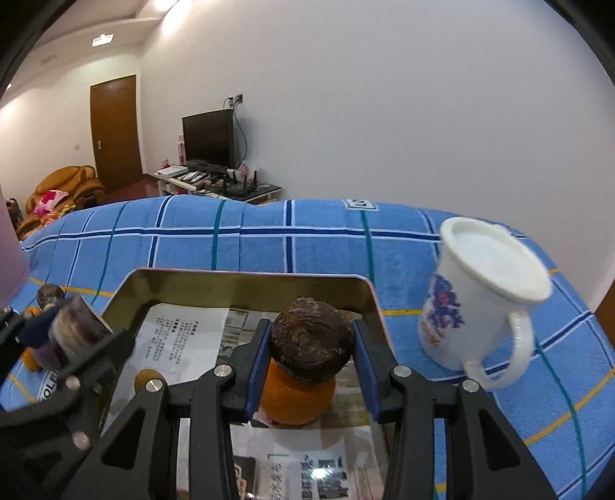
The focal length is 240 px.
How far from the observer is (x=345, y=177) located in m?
1.19

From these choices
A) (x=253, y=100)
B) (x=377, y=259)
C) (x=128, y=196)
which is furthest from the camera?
(x=128, y=196)

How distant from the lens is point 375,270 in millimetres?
223

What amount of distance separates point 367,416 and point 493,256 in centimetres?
14.2

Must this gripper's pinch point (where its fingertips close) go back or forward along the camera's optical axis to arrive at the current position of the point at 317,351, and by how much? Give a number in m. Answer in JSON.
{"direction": "back", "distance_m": 0.029}

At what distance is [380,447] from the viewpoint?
0.11 m

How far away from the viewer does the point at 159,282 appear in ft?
0.57

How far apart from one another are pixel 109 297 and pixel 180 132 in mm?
2667

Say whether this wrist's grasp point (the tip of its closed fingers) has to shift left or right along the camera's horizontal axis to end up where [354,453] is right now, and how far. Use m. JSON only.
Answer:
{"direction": "right", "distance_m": 0.025}

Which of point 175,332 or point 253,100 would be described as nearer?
point 175,332

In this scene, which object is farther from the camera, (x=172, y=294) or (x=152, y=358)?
(x=172, y=294)

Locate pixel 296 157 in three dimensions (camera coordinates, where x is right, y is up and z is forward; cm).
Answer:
(-8.3, 64.8, 131.8)

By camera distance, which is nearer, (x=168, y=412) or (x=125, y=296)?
(x=168, y=412)

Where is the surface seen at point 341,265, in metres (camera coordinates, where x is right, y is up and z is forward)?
(0.029, -0.001, 0.222)

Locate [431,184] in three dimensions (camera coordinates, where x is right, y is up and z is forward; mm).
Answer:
(549, 367, 927)

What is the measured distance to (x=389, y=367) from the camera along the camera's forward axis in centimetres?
8.3

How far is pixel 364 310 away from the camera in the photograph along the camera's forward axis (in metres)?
0.18

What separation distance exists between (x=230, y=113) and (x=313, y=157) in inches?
27.02

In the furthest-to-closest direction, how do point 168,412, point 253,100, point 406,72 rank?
point 253,100 > point 406,72 > point 168,412

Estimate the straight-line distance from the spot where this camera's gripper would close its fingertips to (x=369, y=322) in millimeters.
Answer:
61

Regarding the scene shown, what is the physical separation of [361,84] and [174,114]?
7.449 feet

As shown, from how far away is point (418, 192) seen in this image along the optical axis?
98.8 cm

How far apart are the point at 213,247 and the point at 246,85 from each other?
65.29 inches

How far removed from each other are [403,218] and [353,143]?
1.01 metres

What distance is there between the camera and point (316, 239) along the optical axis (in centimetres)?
22.7

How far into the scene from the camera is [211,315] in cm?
19.1

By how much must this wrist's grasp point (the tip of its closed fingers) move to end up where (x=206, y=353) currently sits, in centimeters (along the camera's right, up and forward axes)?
(-8.2, -3.2, 3.3)
